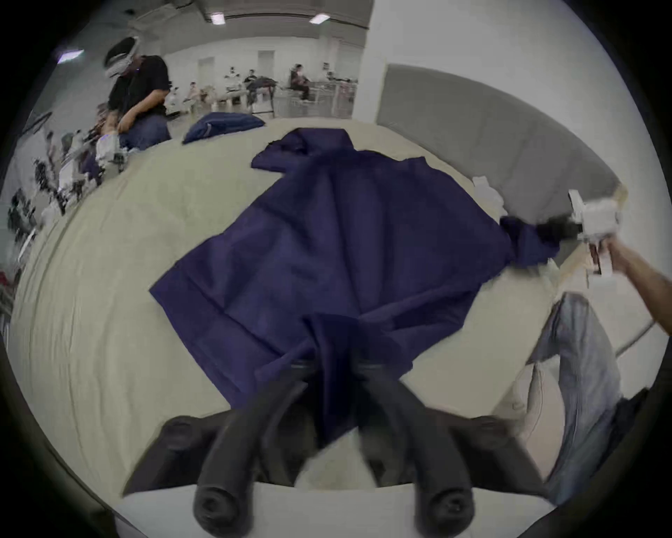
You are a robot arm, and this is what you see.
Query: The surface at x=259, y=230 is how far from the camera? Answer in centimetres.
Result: Approx. 25.2 centimetres
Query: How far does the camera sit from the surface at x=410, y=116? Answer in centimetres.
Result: Approx. 71.0 centimetres
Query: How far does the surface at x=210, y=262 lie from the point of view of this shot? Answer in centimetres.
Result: Approx. 21.6 centimetres
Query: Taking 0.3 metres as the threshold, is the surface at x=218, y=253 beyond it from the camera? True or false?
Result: False
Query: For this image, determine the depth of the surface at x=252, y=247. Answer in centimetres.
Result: Approx. 24.0 centimetres
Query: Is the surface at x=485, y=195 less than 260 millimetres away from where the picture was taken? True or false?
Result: False
